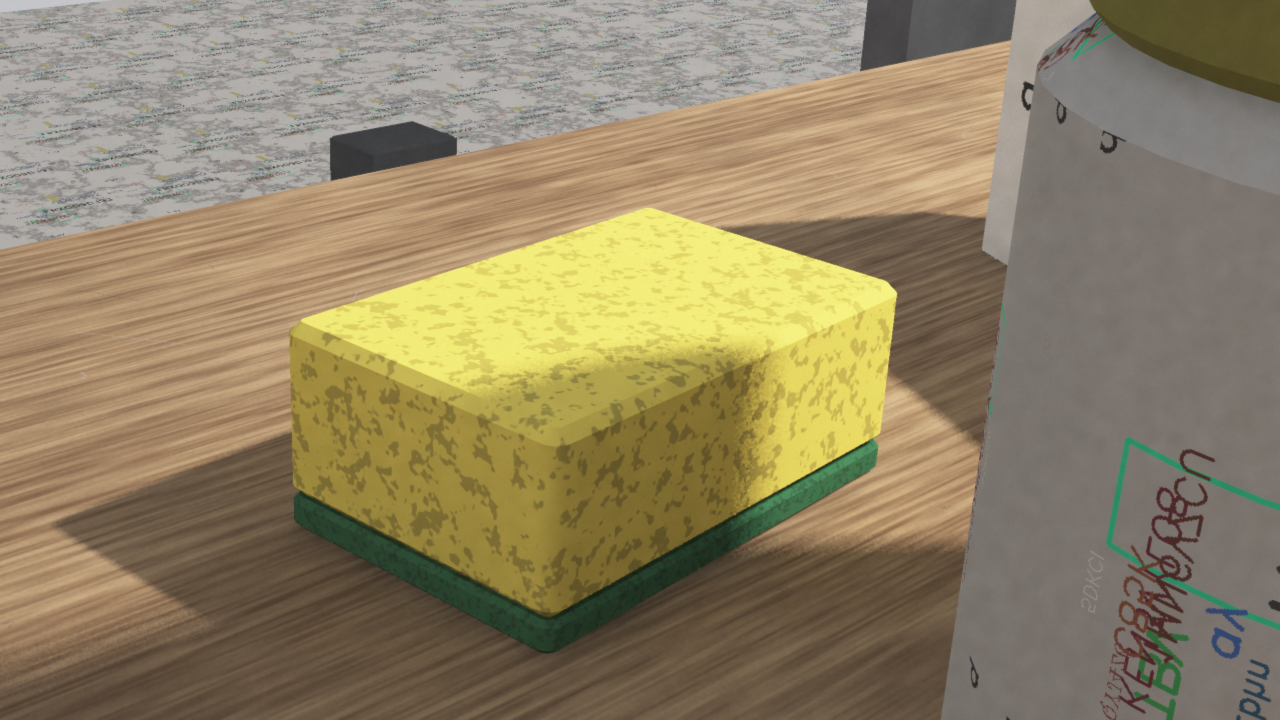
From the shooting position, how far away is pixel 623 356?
28.2 cm

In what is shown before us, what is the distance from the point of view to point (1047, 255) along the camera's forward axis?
5.93 inches

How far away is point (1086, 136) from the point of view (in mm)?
143

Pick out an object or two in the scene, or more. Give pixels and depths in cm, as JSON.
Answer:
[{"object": "sponge", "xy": [585, 416], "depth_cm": 26.0}]

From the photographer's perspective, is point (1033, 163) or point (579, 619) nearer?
point (1033, 163)

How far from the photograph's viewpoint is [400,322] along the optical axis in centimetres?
29.0

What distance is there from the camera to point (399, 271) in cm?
42.1

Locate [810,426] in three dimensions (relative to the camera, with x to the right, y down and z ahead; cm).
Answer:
(3.1, 1.2, 31.0)

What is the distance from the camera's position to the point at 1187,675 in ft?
0.464

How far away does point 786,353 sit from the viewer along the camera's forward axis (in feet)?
0.970

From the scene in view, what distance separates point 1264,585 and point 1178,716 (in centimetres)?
1.5

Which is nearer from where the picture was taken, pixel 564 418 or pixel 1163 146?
pixel 1163 146

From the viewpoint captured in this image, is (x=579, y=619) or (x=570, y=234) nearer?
(x=579, y=619)

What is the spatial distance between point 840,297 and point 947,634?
0.215 feet

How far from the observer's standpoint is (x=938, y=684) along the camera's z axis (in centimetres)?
26.8

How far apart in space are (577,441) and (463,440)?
0.067 feet

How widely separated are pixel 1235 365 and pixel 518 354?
0.162 metres

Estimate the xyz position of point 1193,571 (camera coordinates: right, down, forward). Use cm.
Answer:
(4.4, 1.7, 13.9)
